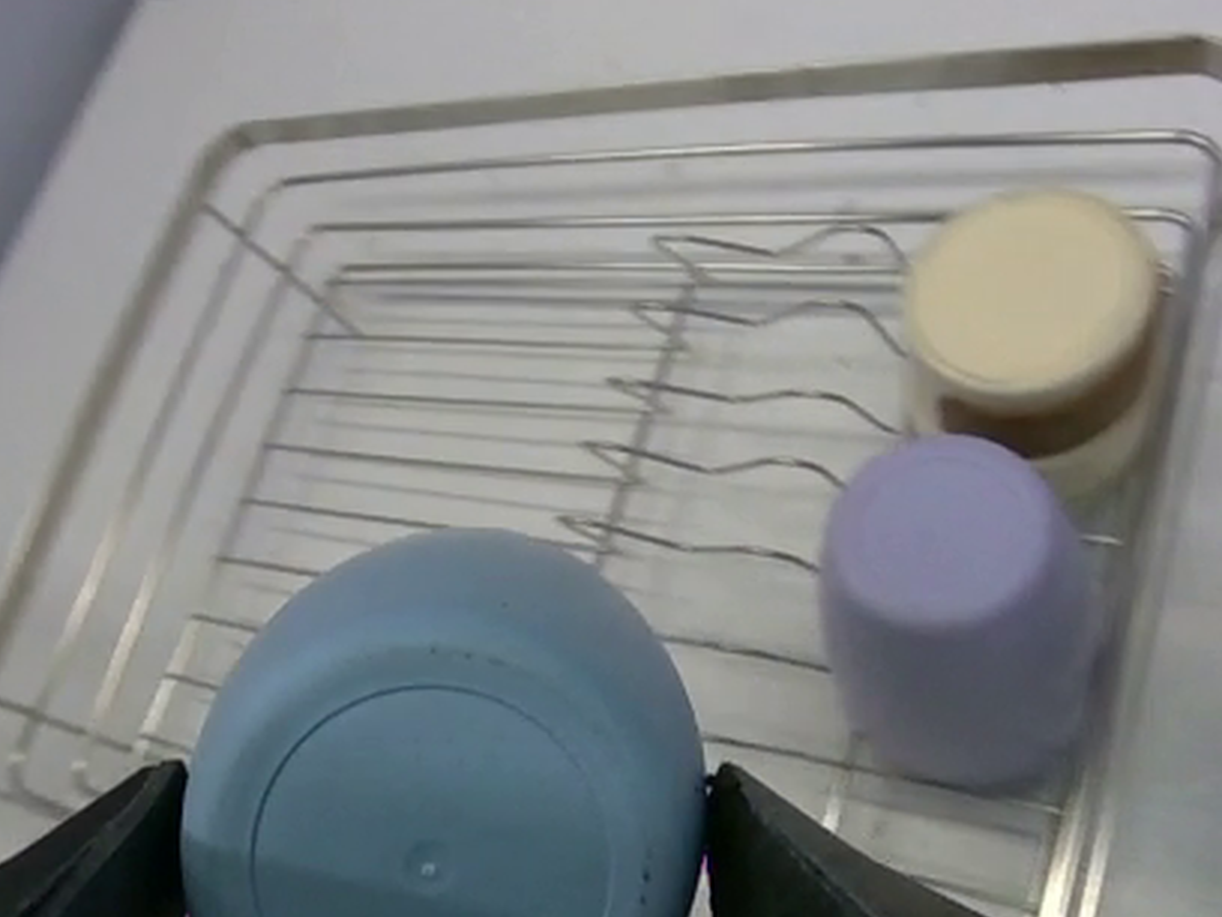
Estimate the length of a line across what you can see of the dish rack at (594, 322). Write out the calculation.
Actual size ≈ 41.3 cm
Edges: (108, 353), (1180, 501)
Size in the image = √((1180 − 108)² + (501 − 353)²) = 1082 px
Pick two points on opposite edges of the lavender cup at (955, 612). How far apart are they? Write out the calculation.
Actual size ≈ 6.6 cm
Edges: (822, 612), (1097, 612)
Size in the image = 1097 − 822 = 275 px
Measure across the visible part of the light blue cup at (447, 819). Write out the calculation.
Actual size ≈ 5.5 cm
Edges: (184, 819), (702, 819)
Size in the image = 702 − 184 = 518 px
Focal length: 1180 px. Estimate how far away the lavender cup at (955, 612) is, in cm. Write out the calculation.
Distance = focal length × actual size / size in the image = 1180 × 6.6 / 275 = 28.3 cm
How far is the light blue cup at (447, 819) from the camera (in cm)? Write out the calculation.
Distance = focal length × actual size / size in the image = 1180 × 5.5 / 518 = 12.5 cm
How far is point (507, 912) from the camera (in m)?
0.12
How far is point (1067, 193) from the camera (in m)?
0.32
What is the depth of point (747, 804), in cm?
12.8
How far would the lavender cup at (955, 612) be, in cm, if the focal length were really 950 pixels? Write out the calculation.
Distance = focal length × actual size / size in the image = 950 × 6.6 / 275 = 22.8 cm
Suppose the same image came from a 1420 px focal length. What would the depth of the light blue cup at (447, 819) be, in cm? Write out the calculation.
Distance = focal length × actual size / size in the image = 1420 × 5.5 / 518 = 15.1 cm
